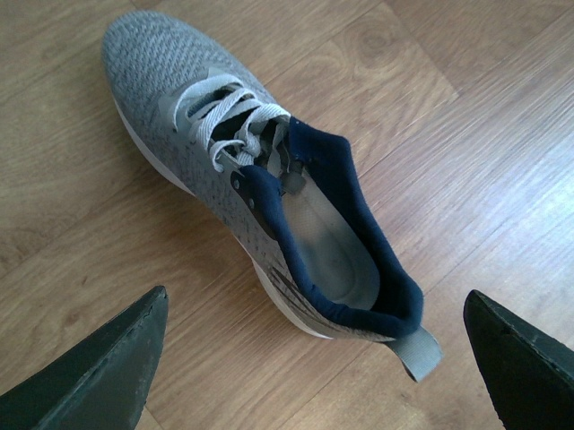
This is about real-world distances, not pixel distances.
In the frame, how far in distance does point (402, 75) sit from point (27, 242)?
31.9cm

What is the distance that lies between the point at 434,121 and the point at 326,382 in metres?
0.23

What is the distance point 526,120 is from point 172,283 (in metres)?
0.33

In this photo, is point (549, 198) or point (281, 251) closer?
point (281, 251)

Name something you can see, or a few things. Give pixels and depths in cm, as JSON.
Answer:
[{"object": "sneaker", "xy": [270, 179], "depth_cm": 17.1}]

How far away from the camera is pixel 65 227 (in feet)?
0.85

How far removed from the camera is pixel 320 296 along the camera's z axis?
17.5 cm

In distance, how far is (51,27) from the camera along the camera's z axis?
271mm

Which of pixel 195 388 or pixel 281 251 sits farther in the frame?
pixel 195 388

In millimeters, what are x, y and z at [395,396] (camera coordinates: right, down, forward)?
(84, 137, 274)

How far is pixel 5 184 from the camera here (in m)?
0.26

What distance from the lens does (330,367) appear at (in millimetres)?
270

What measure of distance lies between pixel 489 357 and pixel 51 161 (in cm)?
29.3

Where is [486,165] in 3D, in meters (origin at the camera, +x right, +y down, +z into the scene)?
(0.171, -0.046, 0.304)

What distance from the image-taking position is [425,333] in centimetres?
16.4

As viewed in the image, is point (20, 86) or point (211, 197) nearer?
point (211, 197)

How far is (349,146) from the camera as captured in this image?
166 millimetres

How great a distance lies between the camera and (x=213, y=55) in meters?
0.22
